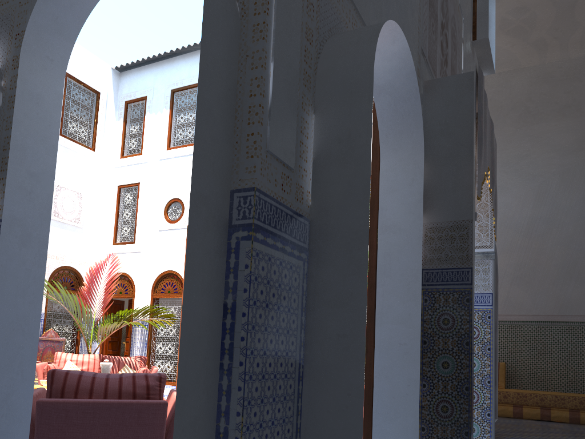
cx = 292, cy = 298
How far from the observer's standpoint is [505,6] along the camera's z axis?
6.32 metres

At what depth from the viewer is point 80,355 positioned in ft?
20.4

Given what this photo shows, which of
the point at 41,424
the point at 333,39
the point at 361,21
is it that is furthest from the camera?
the point at 41,424

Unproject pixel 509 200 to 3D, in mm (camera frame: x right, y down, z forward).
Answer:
(3241, -1459, 7480)

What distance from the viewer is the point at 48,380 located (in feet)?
7.83

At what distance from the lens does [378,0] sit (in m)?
2.05

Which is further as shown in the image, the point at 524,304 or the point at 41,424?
the point at 524,304

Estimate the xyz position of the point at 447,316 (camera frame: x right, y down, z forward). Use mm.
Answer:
(828, 95, 2670)

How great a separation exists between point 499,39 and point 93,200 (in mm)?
6370

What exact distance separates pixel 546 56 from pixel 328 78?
7.43m

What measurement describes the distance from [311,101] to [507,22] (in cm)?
660

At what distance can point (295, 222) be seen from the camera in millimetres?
1373

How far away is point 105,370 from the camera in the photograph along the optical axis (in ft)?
14.2

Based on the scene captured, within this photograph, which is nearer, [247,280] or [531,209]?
[247,280]

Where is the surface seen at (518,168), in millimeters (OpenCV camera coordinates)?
(3375, -1945, 7476)

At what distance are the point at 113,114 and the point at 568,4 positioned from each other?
21.9 ft

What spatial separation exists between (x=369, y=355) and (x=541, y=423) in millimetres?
4906

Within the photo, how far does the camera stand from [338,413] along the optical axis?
1.35 m

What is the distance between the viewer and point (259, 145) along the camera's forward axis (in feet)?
3.94

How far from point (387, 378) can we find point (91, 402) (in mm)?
1359

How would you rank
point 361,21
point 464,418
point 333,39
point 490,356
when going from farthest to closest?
point 490,356, point 464,418, point 361,21, point 333,39

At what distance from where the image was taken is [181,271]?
23.6ft
